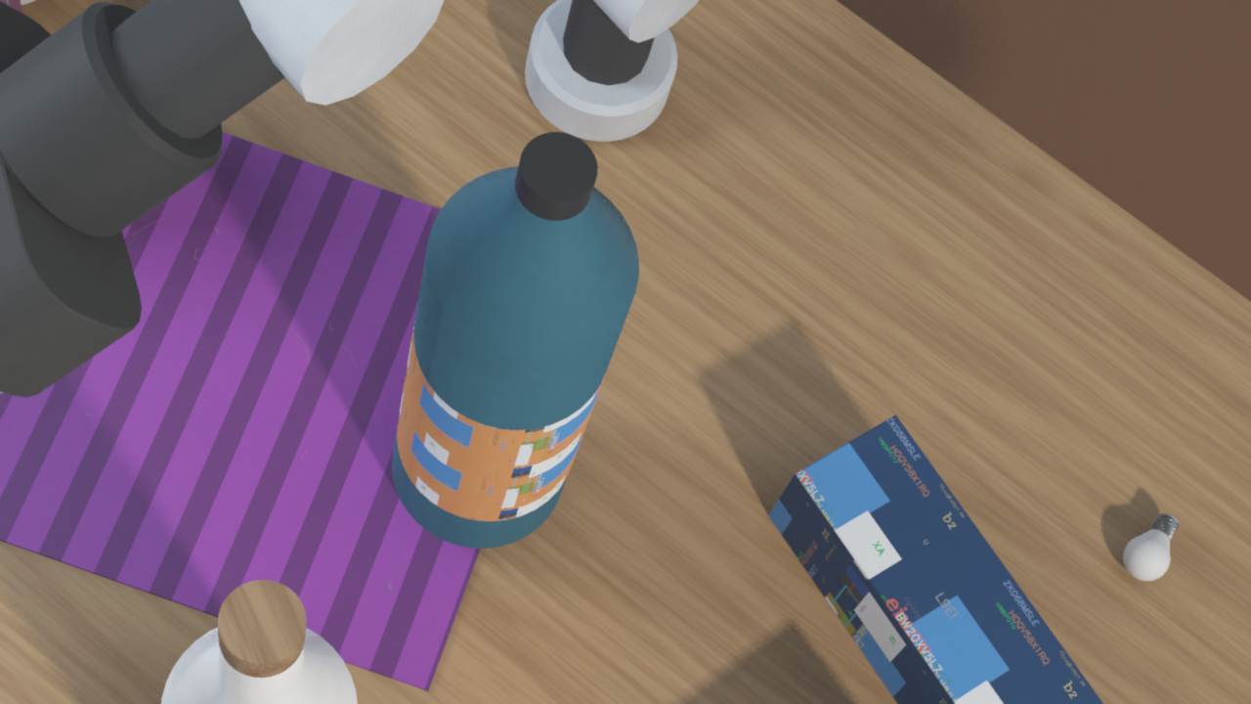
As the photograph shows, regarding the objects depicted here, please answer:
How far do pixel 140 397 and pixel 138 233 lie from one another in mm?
93

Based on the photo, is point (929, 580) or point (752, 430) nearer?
point (929, 580)

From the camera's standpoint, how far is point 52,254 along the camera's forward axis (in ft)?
2.426

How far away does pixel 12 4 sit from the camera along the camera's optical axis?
1.038 meters

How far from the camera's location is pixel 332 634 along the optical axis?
1.055 meters

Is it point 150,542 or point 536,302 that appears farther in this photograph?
point 150,542

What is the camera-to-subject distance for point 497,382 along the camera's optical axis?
90.3 cm

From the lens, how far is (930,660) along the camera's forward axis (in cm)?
103.6

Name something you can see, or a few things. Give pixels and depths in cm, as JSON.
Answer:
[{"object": "bottle", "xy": [511, 344], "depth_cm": 87.3}]

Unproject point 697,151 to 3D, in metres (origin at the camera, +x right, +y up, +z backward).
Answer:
(0.040, 0.111, -1.204)

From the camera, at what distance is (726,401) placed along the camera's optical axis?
1144 mm

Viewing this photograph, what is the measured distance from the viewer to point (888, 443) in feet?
3.542

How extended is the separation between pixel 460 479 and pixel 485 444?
0.050 metres

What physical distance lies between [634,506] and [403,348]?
0.476ft

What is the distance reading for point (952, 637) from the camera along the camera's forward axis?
1.042m

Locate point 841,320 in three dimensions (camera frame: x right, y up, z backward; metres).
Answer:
(0.116, 0.017, -1.175)

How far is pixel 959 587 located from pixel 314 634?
344 mm
